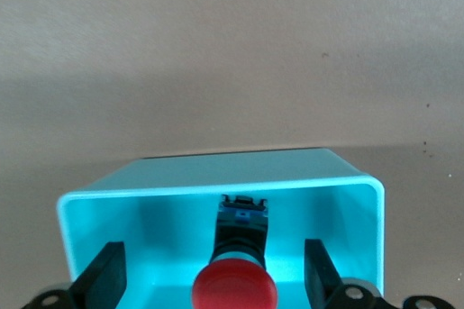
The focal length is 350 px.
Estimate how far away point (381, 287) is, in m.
0.154
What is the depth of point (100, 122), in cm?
22.2
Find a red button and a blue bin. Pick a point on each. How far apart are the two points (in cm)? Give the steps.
Red button: pixel (233, 294), depth ≈ 15.1 cm
Blue bin: pixel (156, 205), depth ≈ 23.1 cm
Offset in the image plane ≈ 5.5 cm
Depth offset = 23.1 - 15.1 = 8.0 cm
Total distance = √(offset in the image plane² + depth offset²) = √(5.5² + 8.0²) = 9.7 cm
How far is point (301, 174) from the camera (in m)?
0.168
